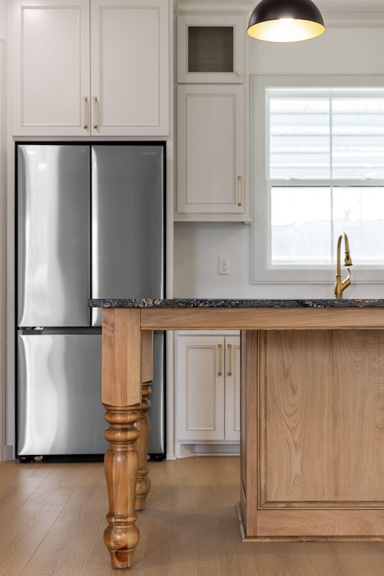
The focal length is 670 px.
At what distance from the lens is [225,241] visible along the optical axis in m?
4.30

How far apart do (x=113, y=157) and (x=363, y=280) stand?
1.78 m

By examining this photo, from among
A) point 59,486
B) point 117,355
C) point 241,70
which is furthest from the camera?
point 241,70

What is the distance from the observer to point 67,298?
3.76 meters

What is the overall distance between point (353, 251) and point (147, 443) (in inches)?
83.5

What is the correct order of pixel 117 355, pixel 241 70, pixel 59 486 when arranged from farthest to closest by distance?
pixel 241 70 → pixel 59 486 → pixel 117 355

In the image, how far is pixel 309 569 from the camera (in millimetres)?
2192

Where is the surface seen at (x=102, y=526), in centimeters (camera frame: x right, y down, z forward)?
(-35, 94, 265)

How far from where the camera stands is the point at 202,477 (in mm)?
3442

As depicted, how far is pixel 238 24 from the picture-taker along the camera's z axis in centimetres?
405

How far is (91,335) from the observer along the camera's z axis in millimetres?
3755

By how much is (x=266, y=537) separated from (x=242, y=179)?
224cm

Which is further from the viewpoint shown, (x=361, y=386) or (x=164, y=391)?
(x=164, y=391)

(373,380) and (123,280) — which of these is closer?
(373,380)

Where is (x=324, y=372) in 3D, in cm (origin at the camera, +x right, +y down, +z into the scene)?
(48, 31, 242)

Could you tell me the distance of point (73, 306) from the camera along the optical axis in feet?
12.3

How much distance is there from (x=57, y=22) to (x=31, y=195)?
1017mm

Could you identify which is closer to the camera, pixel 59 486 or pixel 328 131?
pixel 59 486

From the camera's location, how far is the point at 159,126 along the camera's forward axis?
3.81 metres

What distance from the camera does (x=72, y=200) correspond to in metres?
3.76

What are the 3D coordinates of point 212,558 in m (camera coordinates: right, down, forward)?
(0.07, 0.93, 2.30)

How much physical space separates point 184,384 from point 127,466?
1774mm

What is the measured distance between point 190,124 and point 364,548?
2.66 meters
